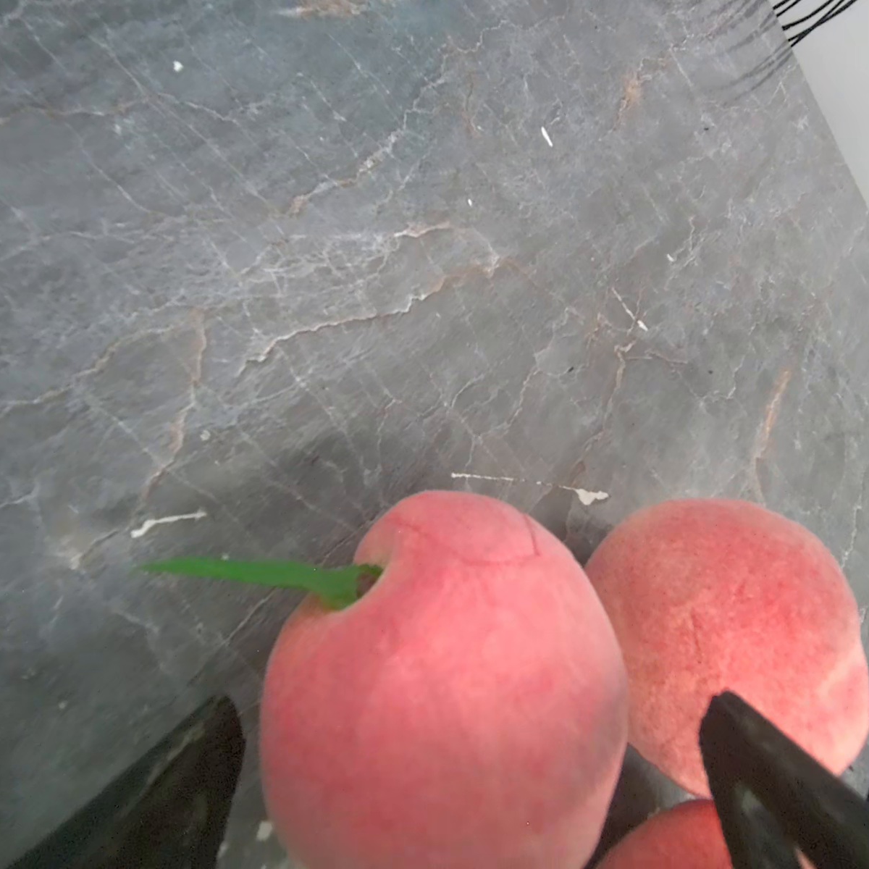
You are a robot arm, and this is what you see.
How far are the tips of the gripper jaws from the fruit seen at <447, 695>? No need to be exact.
0.03 meters

